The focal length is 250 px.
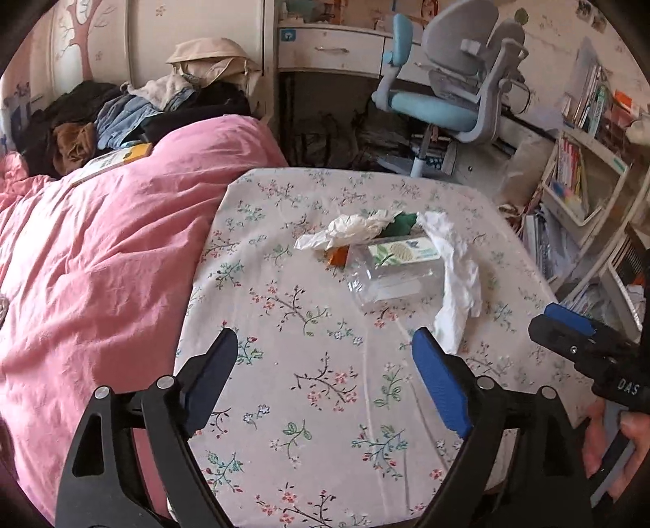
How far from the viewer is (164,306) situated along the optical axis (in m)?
0.215

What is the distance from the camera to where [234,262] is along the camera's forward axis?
268mm

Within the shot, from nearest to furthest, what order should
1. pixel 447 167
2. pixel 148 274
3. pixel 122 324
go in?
pixel 122 324, pixel 148 274, pixel 447 167

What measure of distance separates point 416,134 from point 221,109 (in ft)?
3.867

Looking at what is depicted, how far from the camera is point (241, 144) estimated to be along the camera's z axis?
464mm

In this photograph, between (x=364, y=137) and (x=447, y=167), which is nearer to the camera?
(x=447, y=167)

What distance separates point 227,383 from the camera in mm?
183

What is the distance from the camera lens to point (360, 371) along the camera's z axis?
203 mm

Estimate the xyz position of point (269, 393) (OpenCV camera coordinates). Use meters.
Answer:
(-0.044, 0.105, 0.182)

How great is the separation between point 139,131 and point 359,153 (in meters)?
1.049

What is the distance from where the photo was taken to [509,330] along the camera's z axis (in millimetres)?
232

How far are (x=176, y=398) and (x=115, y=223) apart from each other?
30.6 centimetres

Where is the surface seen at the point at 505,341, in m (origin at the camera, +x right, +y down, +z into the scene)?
(0.209, 0.088, 0.221)

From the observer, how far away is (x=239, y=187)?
359 mm

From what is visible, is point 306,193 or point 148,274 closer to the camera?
point 148,274

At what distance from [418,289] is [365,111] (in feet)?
4.369

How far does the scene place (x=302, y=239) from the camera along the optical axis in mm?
271

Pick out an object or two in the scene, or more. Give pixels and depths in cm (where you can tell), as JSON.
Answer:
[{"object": "green-and-white label", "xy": [410, 251], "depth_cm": 23.1}, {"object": "floral sheet", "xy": [309, 390], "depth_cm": 18.8}, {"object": "blue-and-grey desk chair", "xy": [447, 94], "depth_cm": 56.2}, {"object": "crumpled white tissue", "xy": [455, 280], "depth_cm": 21.6}, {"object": "green scrap", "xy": [402, 222], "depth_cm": 28.7}, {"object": "pink duvet", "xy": [102, 260]}]
